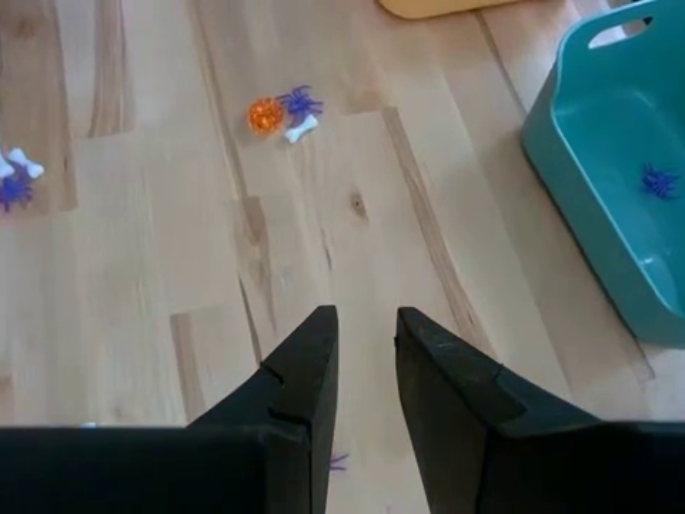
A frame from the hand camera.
To aim at the teal bin at (550,122), where should the TCP go, across and up or down (inches)? Positive means right and down.
[4.7, -1.3]

Forward distance along the approach axis, fingertips to the teal bin at (550,122) (inches)?
7.4

